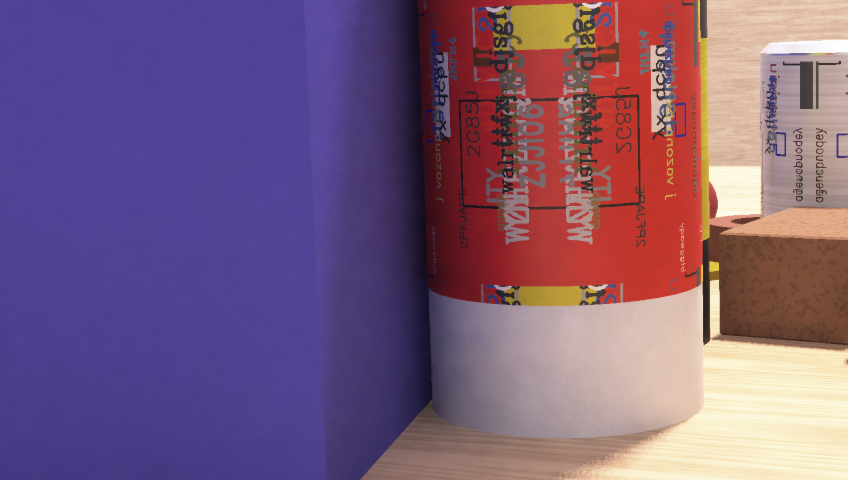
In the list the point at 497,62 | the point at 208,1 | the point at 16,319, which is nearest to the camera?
the point at 208,1

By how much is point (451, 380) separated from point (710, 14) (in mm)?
3139

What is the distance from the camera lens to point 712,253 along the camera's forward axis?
755 mm

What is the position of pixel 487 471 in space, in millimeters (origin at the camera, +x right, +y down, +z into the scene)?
(18, 64, 412)

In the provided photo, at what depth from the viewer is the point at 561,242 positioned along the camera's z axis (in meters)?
0.43

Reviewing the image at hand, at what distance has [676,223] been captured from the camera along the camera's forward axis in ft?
1.47

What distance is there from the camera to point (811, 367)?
521 mm

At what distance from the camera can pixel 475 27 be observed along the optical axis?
43.5cm

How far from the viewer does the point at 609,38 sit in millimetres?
427

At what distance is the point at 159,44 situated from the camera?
0.37 metres

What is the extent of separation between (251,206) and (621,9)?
12.8cm

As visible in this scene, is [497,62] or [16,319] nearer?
[16,319]

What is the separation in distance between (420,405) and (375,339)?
0.06 m

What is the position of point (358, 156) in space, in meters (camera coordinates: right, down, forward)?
(-0.018, -0.023, 0.409)

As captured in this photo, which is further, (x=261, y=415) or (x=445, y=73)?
(x=445, y=73)

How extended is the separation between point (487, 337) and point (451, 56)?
0.278 ft

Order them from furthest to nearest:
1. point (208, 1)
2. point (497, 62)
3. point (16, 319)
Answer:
point (497, 62), point (16, 319), point (208, 1)

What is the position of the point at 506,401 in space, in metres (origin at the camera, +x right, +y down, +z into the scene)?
(0.025, 0.048, 0.447)

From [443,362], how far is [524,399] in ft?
0.11

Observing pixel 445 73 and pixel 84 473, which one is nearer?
pixel 84 473

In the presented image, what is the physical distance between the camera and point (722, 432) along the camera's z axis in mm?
443

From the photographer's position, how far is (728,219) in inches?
30.37

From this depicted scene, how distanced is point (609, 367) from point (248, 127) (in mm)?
138
